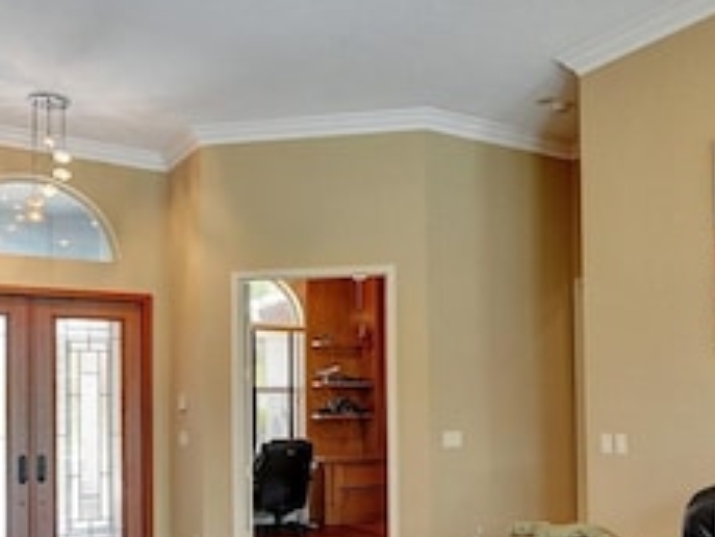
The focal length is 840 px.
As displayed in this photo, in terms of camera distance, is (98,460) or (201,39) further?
(98,460)

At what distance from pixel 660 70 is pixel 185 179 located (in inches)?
152

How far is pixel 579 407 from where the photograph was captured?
22.0ft

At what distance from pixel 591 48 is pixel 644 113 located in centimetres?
58

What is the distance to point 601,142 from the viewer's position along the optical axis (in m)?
5.12

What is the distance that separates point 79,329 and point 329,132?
2.60 m

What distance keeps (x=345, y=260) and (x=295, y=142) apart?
0.98m

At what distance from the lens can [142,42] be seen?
5301 mm

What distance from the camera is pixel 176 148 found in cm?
717

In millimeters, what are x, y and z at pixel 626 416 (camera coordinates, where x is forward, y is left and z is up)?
(4712, -1569, -867)

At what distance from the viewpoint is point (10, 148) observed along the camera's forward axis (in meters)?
6.90

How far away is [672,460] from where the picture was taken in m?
4.38

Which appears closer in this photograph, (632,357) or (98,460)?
(632,357)

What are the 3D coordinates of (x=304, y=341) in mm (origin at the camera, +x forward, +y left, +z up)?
(9877, 590, -897)

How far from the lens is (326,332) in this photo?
32.6 ft

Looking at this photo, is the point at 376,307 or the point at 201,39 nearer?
the point at 201,39

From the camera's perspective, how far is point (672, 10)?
4652mm

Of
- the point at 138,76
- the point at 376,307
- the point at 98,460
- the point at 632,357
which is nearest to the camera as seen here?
the point at 632,357

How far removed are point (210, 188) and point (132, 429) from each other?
211 cm

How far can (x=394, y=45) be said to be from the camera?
5.33m

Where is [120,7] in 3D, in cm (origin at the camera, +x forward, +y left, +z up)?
(488, 124, 134)

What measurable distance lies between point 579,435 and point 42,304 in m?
4.44

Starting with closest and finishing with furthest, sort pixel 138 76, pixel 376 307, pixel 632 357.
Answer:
pixel 632 357
pixel 138 76
pixel 376 307
